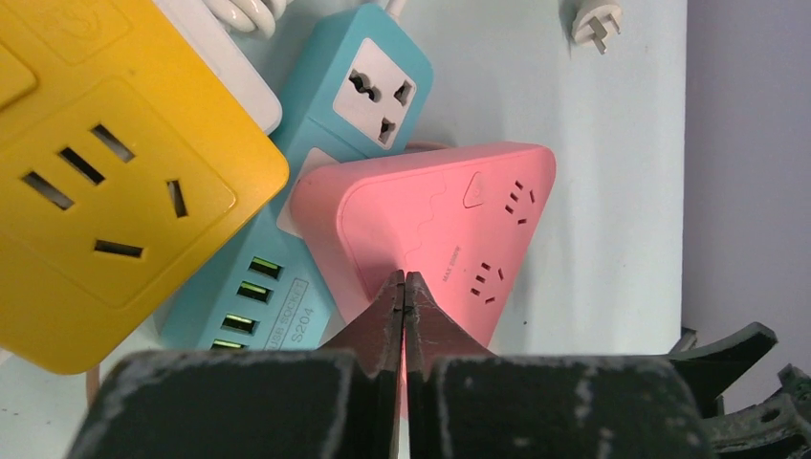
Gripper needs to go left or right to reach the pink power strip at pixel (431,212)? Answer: Looks like right.
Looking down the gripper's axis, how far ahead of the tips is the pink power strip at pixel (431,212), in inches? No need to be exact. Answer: 1 inch along the approach axis.
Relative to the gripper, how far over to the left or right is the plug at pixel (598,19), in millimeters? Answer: Around 139 millimeters to the right.
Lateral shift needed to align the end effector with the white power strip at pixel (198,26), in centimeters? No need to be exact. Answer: It comes to 7 centimeters to the left.
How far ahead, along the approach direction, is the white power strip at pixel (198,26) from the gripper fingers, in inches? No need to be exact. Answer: About 2 inches.
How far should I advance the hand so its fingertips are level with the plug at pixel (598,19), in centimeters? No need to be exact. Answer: Something like 22 centimeters.
